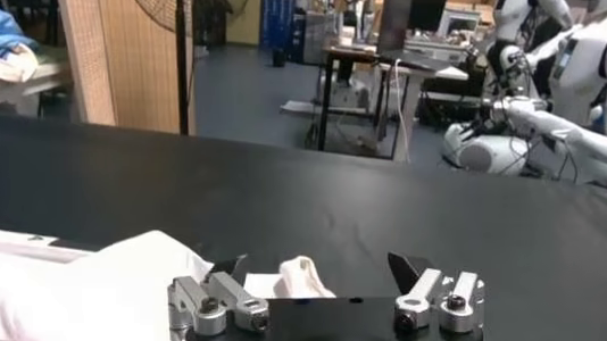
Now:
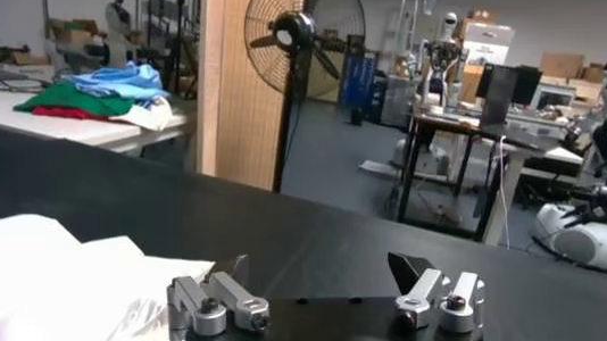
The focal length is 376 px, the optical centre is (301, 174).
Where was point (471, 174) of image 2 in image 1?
[389, 104]
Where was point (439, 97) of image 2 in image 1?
[354, 29]
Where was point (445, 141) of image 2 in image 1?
[363, 74]
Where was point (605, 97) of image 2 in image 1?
[495, 17]
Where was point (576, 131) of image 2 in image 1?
[475, 52]
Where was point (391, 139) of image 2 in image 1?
[313, 77]
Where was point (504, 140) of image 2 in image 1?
[398, 63]
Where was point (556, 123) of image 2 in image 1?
[460, 47]
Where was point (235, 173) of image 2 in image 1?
[143, 123]
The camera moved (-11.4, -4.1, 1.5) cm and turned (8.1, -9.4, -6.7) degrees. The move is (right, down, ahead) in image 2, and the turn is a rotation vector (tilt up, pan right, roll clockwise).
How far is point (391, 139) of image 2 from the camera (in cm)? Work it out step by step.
In image 1: (313, 77)
Lens distortion: small
Without the rotation = (313, 77) rotated by (-8.1, 9.4, 6.7) degrees = (383, 136)
Parallax in x = 383 - 391 = -8 px, too small to triangulate
Depth: about 526.9 cm
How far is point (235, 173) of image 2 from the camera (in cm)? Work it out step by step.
In image 1: (143, 123)
Lens distortion: small
Without the rotation = (143, 123) rotated by (-8.1, 9.4, 6.7) degrees = (216, 164)
Parallax in x = 216 - 235 = -19 px
Pixels from centre = 216 - 301 = -85 px
Depth = (focal length * move right - pixels from centre * move ahead) / parallax = (376 * (-11.4) - (-85) * 1.5) / (-19) = (-4286.4 - (-127.5)) / (-19) = -4158.9 / (-19) = 218.9 cm
